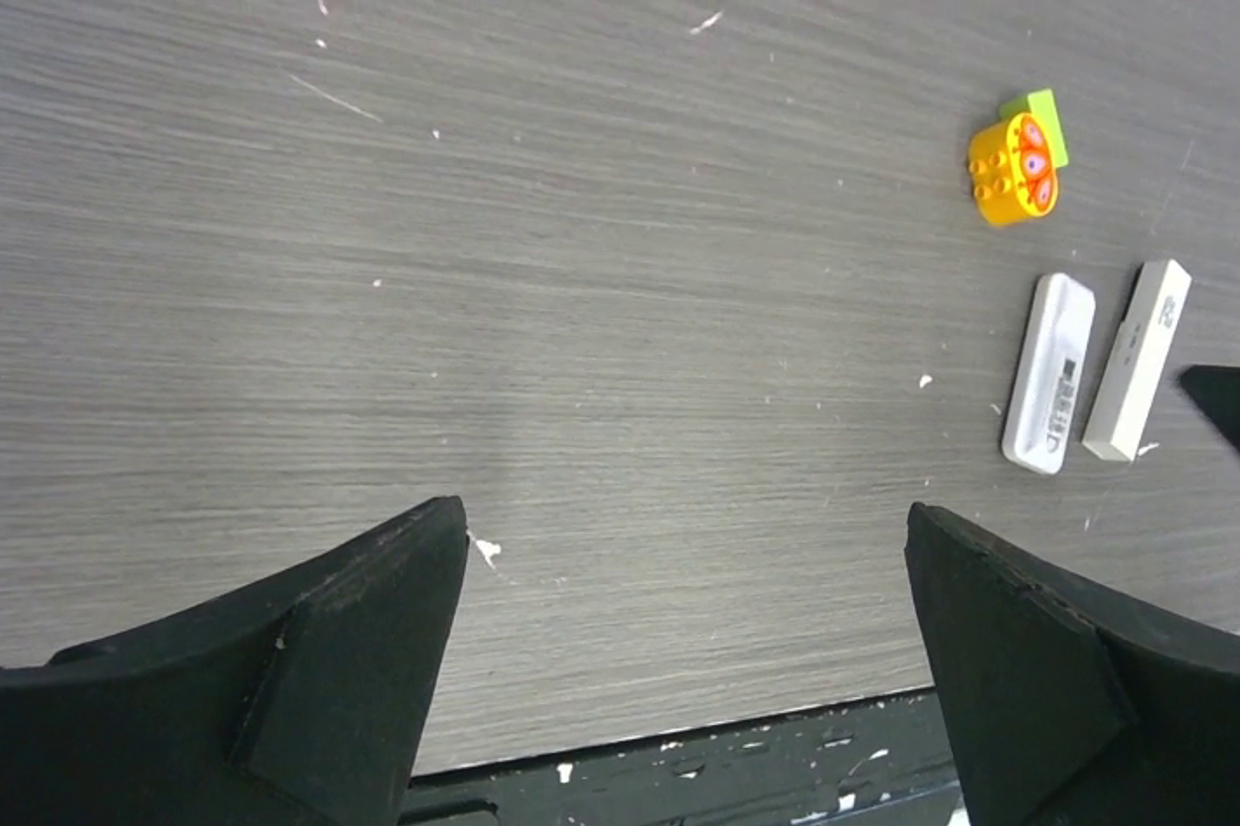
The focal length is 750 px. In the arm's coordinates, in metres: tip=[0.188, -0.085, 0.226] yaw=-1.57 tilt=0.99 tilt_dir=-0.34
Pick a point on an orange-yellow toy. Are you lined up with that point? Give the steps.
Orange-yellow toy: at (1018, 148)
Where the gripper would land if it went straight down: (468, 474)
Gap right in the image ≈ 0.320 m
Gap up in the image ≈ 0.196 m
Image right, in the arm's axes = (cos(yaw), sin(yaw)) = (cos(-1.57), sin(-1.57)) = (0.001, -1.000)
Image up, in the arm's axes = (-sin(yaw), cos(yaw)) = (1.000, 0.001)
Move = gap right × image right + gap up × image up = 0.320 × (0.001, -1.000) + 0.196 × (1.000, 0.001) = (0.196, -0.320) m
Goal = tip + move = (0.188, -0.085) + (0.196, -0.320) = (0.384, -0.405) m
Length of the move = √(0.196² + (-0.320)²) = 0.375 m
Lined up (within 0.02 m)? 0.375 ≥ 0.02, so no
